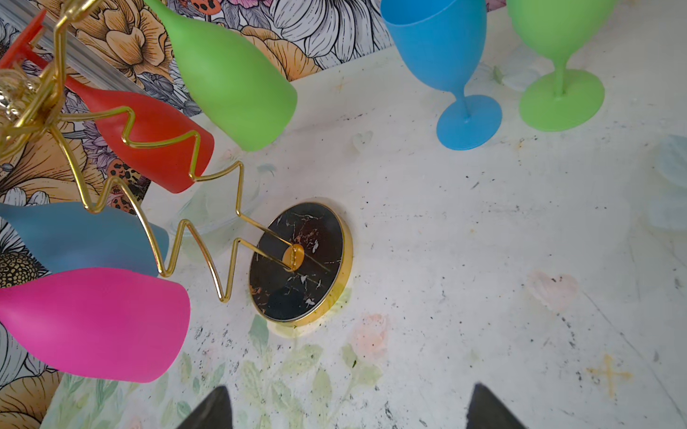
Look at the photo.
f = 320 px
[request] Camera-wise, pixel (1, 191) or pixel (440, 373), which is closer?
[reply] pixel (440, 373)
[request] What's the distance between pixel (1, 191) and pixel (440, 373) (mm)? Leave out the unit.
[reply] 823
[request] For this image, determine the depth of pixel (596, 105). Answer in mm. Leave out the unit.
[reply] 313
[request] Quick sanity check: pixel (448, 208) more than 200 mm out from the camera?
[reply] Yes.
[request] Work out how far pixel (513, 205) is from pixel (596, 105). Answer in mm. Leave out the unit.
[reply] 125
